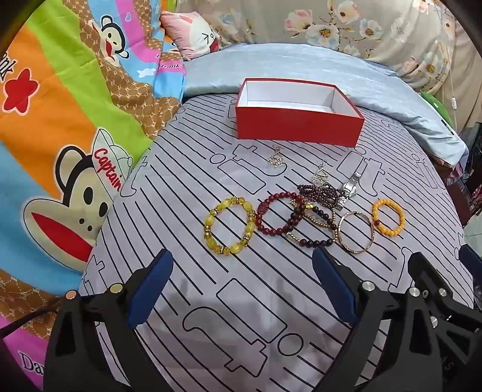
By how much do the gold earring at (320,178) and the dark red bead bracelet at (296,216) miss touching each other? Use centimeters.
5 centimeters.
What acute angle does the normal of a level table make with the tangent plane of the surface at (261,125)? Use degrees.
1 degree.
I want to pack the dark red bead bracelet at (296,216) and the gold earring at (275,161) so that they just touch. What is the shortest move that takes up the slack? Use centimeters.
6 centimeters.
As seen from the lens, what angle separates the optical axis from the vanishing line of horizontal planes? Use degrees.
53 degrees.
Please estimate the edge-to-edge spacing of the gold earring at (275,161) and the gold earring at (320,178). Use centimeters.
5 centimeters.
